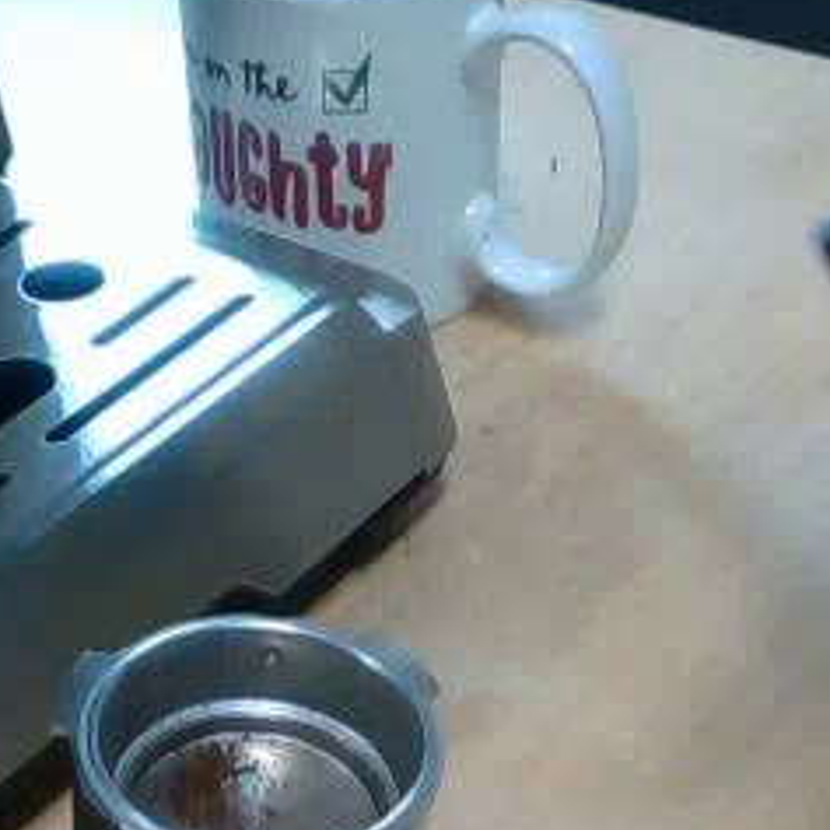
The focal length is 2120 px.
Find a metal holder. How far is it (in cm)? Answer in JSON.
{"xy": [250, 800], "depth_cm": 35.6}
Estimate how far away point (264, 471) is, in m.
0.432
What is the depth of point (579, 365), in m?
0.543
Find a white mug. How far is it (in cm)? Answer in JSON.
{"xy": [348, 75], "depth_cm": 50.4}
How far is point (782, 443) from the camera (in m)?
0.514
